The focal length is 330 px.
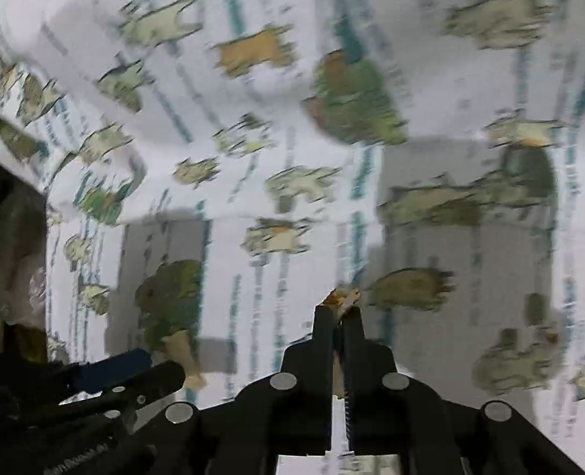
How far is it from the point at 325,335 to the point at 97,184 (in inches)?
10.14

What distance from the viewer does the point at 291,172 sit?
0.672ft

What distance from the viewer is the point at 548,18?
0.070 m

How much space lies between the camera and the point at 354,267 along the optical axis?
18.4 cm

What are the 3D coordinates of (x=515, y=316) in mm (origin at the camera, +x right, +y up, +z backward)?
(115, -43, -143)

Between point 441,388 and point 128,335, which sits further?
point 128,335

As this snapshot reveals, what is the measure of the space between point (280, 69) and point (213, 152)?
0.095m

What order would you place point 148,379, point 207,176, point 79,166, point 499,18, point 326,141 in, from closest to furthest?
point 499,18
point 148,379
point 326,141
point 207,176
point 79,166

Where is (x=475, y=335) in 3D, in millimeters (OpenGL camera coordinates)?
(94, -53, -150)

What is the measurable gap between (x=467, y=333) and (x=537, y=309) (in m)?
0.042

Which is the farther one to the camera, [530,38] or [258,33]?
[258,33]

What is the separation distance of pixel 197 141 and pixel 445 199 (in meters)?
0.176

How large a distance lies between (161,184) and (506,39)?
0.246m

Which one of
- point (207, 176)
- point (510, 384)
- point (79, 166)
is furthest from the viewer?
point (79, 166)

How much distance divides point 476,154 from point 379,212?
0.205ft

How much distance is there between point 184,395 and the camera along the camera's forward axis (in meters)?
0.210

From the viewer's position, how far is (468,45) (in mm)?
100

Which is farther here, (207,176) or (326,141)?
(207,176)

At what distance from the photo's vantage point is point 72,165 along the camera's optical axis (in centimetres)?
25.5

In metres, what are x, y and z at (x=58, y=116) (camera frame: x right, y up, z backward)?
(-0.198, 0.097, -0.213)

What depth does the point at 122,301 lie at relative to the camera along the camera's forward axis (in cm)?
25.0

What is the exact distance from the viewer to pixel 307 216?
0.641ft

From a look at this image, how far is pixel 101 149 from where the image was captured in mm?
241
